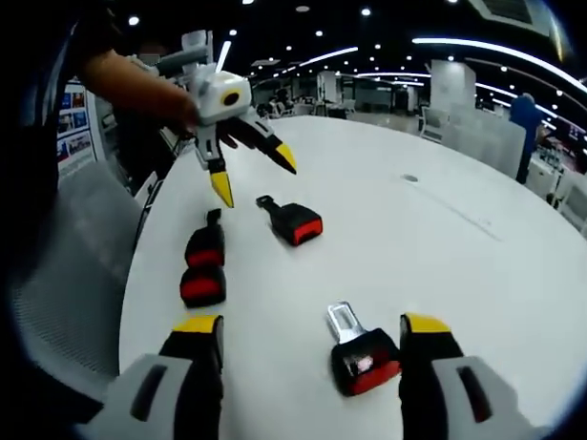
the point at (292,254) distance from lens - 9.9 in
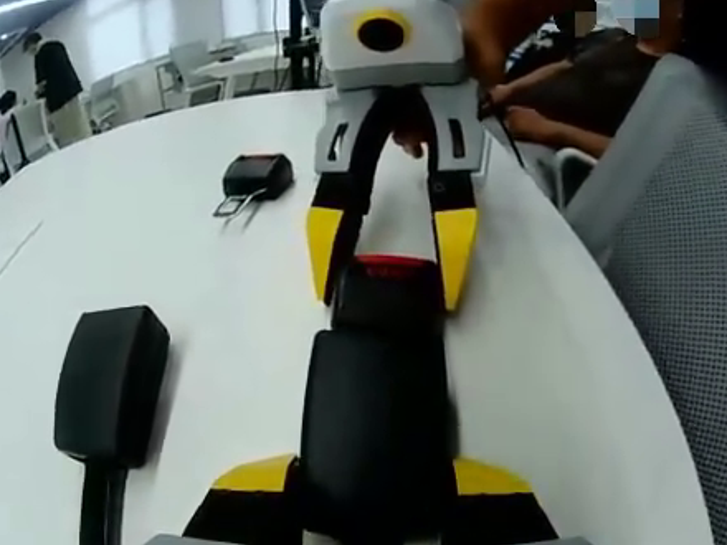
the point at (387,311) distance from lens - 5.8 in
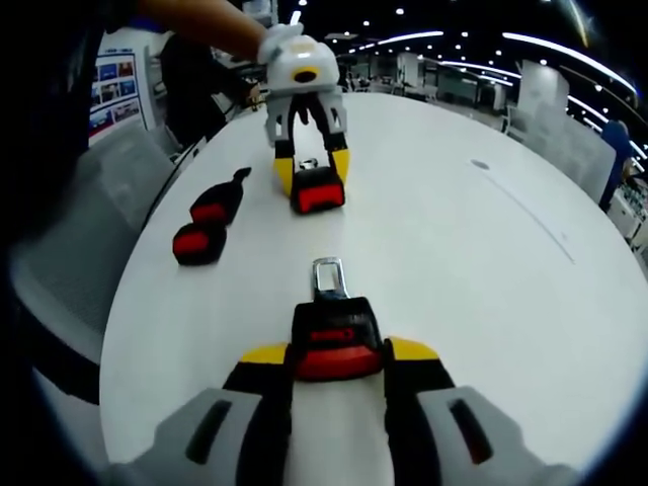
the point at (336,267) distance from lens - 6.5 in
